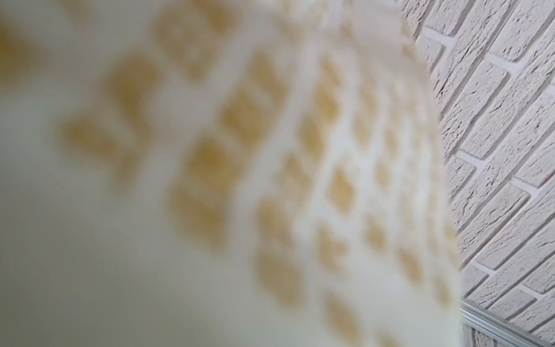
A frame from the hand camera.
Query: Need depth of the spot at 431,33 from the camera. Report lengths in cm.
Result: 53.7 centimetres
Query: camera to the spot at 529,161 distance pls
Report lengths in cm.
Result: 56.3 centimetres
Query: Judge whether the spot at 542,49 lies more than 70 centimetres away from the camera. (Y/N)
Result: N
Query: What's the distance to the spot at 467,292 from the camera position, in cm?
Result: 73.6 centimetres
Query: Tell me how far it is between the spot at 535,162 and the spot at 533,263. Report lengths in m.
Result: 0.195 metres
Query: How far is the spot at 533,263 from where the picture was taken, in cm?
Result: 64.6 centimetres
